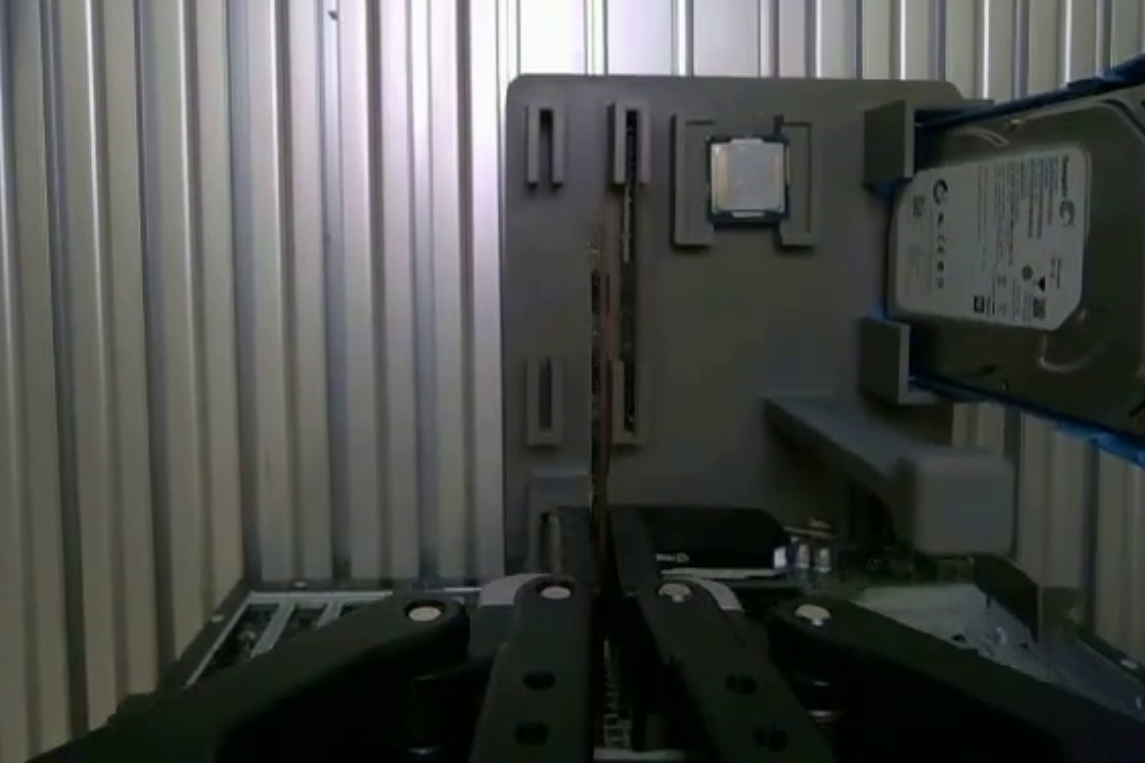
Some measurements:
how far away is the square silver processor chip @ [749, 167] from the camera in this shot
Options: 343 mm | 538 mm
343 mm
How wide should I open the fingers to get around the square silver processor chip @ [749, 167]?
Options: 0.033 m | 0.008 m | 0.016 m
0.033 m
